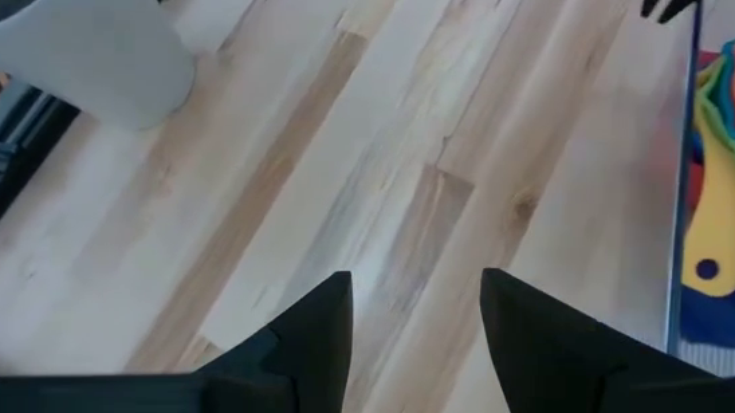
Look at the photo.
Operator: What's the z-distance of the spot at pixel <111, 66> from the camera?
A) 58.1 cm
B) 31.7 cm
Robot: B
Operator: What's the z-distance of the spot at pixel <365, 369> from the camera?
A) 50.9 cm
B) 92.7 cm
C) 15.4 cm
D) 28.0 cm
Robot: D
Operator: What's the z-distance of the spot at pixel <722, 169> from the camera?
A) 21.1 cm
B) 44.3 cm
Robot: A
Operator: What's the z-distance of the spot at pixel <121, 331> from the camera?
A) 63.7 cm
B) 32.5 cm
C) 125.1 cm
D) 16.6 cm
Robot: B
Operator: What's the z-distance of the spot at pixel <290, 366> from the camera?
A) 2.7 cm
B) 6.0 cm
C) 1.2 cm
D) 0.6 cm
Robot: B
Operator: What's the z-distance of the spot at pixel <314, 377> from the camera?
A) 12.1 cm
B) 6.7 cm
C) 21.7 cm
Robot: B
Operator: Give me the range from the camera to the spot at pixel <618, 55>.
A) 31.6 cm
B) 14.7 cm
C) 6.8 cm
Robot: A
